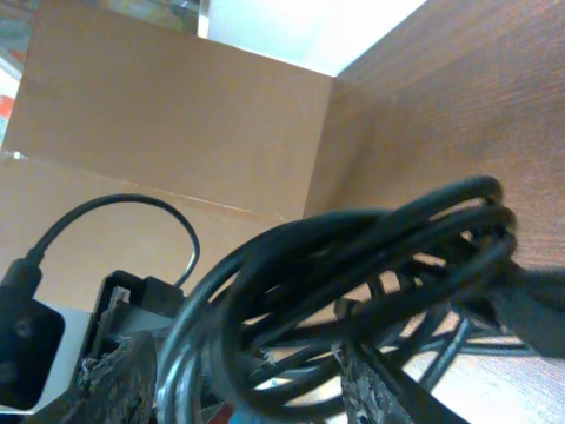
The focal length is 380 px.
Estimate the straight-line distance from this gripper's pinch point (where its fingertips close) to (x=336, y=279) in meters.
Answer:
0.028

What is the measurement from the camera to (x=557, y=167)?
1.183 ft

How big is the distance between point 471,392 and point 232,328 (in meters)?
0.388

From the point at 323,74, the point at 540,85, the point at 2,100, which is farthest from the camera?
the point at 2,100

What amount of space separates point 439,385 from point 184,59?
86.5cm

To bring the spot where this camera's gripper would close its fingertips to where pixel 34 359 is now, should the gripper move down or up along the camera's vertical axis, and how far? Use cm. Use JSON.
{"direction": "down", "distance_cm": 3.1}

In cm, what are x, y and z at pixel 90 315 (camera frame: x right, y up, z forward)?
(-10.7, -5.7, 20.4)

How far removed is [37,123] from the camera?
2.814 feet

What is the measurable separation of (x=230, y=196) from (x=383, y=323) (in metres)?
0.887

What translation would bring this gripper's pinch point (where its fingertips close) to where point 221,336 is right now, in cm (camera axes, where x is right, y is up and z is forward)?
(-0.7, 0.4, 0.0)

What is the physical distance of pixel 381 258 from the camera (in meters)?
0.098

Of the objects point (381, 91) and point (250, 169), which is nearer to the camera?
point (381, 91)

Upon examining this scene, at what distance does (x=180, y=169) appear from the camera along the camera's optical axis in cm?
93.4

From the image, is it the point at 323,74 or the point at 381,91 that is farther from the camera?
the point at 323,74

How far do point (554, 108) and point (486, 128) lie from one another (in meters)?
0.083

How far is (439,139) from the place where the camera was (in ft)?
1.770

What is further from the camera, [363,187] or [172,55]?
[172,55]

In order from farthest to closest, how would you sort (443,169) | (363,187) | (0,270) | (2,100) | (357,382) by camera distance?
(2,100) > (0,270) > (363,187) > (443,169) > (357,382)

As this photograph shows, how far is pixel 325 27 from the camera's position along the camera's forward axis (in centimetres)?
79.8

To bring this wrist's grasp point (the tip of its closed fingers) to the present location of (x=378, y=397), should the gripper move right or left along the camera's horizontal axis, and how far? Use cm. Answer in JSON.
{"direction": "right", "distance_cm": 2.5}

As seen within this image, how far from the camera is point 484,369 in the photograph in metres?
0.383

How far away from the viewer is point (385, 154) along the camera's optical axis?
26.65 inches

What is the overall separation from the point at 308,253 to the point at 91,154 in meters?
0.924

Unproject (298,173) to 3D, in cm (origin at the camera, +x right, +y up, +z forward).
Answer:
(4.0, 10.0, 100.9)

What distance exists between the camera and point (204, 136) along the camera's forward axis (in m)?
0.947

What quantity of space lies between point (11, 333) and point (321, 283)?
0.461ft

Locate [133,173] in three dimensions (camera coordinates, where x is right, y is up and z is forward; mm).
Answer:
(-364, 93, 907)
